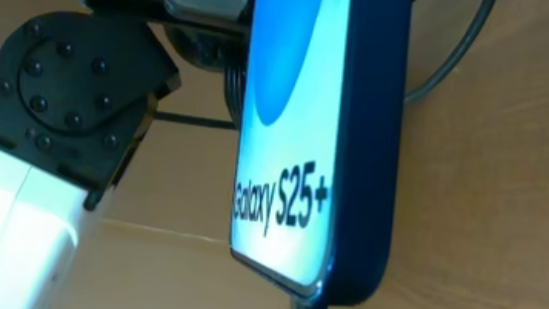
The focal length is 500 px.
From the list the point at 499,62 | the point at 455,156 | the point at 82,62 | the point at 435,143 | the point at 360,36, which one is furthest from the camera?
the point at 435,143

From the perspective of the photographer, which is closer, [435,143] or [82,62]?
[82,62]

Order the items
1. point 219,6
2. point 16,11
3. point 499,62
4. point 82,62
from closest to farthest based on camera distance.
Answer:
point 219,6 < point 82,62 < point 499,62 < point 16,11

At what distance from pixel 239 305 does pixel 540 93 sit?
0.609 metres

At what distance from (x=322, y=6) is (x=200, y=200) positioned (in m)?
0.800

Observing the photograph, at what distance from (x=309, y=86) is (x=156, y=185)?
799mm

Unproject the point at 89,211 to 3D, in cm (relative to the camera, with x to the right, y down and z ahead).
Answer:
(-7.8, 2.5, 21.8)

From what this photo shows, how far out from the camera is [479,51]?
1.670ft

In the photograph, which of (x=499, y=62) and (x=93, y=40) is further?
(x=499, y=62)

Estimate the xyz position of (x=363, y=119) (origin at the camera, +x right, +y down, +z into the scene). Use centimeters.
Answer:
(1.0, -0.4, 5.6)

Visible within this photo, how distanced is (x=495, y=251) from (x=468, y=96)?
179mm

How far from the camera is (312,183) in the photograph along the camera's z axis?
63 millimetres

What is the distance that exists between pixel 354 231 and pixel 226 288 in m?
0.822

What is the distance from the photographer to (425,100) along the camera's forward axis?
607mm

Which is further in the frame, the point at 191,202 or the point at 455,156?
the point at 191,202

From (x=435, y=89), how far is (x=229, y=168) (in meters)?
0.401

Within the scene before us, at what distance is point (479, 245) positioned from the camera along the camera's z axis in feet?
1.418

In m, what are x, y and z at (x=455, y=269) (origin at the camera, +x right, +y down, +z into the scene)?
(0.174, 0.110, 0.458)

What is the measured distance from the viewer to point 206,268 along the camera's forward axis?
84.0cm

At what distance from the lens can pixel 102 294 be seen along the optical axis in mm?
803

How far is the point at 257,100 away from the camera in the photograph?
0.360ft

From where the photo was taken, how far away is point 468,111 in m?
0.505

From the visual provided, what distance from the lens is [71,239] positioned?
8.57 inches
